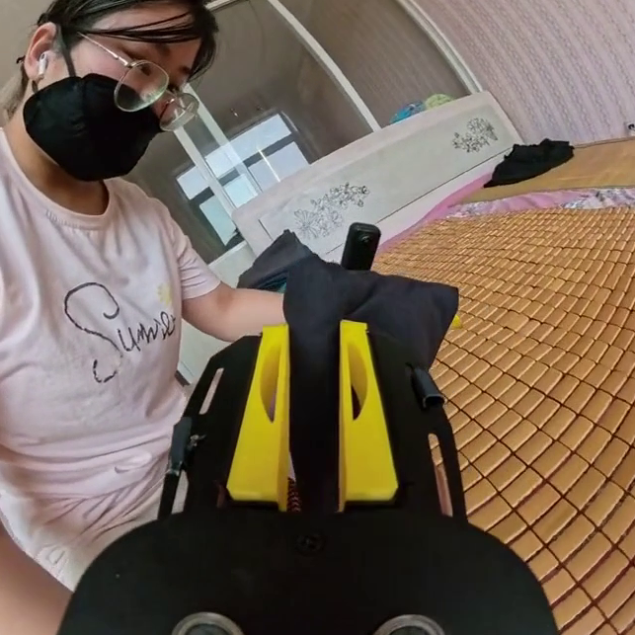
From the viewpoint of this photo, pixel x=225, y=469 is 6.1 centimetres away.
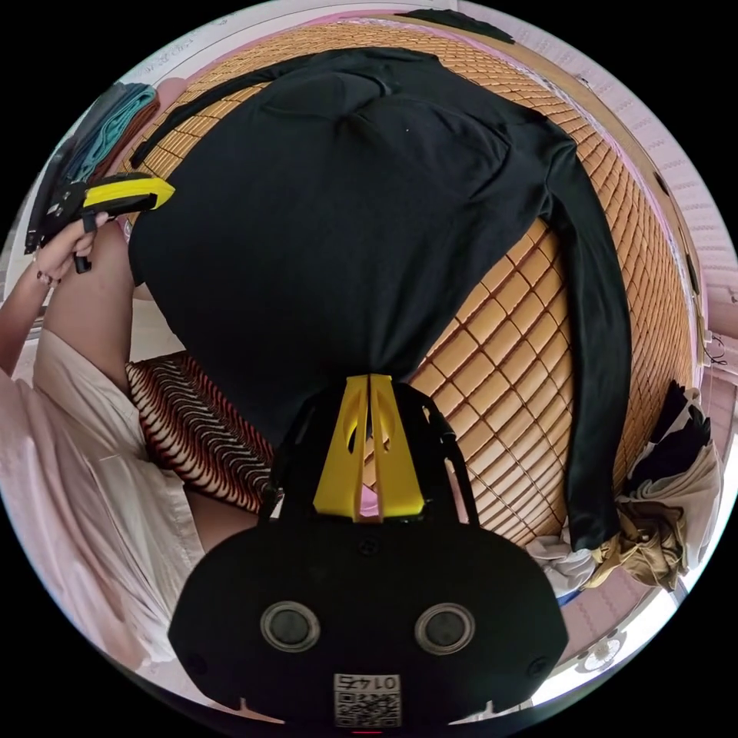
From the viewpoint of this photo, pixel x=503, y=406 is 18.8 centimetres away.
